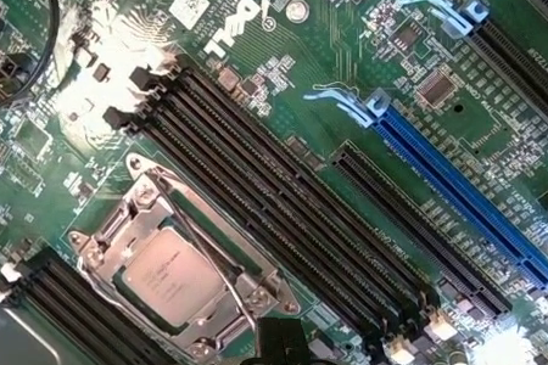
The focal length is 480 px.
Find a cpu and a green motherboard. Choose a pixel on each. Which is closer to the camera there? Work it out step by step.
Cpu: at (172, 275), depth: about 22.3 cm
Green motherboard: at (256, 40), depth: about 18.2 cm
Compare the depths: 18.2 < 22.3
Closer: green motherboard
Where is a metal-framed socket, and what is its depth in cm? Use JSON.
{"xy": [128, 219], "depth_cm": 22.3}
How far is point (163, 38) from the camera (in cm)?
19.1
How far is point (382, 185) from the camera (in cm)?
18.1
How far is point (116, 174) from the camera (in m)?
0.221
